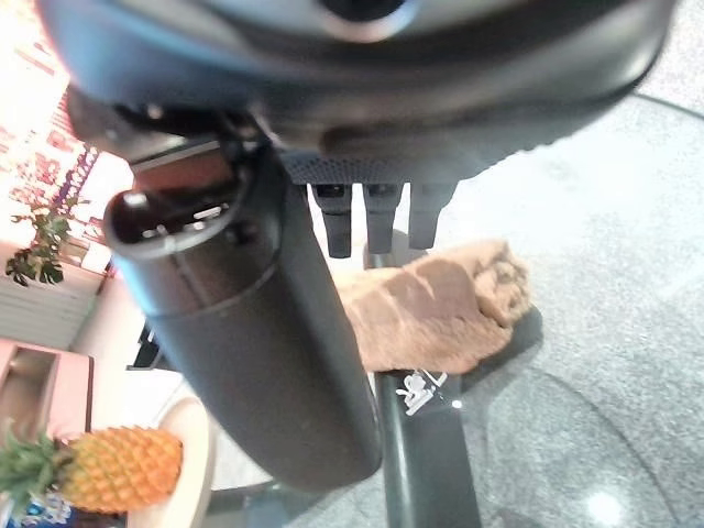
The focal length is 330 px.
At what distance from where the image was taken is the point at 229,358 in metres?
0.068

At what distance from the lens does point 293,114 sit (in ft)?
0.181

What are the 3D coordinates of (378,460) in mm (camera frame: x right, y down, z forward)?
(10, 62, 111)

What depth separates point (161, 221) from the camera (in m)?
0.063

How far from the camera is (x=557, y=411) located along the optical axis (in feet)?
1.593

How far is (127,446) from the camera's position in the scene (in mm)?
414

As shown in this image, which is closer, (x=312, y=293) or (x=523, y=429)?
(x=312, y=293)

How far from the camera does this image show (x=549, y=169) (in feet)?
2.099

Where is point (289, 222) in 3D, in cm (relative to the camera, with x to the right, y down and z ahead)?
(-1.3, -1.1, 7.0)

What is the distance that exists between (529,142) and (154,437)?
1.754 ft

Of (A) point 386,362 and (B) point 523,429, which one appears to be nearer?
(A) point 386,362

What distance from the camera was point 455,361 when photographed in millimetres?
259

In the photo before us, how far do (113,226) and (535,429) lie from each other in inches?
23.32

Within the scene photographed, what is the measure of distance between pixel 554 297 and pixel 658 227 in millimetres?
168

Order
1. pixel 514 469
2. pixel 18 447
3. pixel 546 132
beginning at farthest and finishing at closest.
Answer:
pixel 514 469, pixel 18 447, pixel 546 132

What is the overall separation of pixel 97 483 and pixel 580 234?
2.478ft

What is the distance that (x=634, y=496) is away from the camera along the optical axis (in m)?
0.402

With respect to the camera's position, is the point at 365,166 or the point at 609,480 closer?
the point at 365,166

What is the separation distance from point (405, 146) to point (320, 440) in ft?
0.240

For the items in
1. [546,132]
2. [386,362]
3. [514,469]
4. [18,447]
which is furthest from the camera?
[514,469]

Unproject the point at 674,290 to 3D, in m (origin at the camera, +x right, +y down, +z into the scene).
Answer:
(0.433, 0.022, 0.440)

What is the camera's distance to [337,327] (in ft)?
0.278

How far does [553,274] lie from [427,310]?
41.9 centimetres
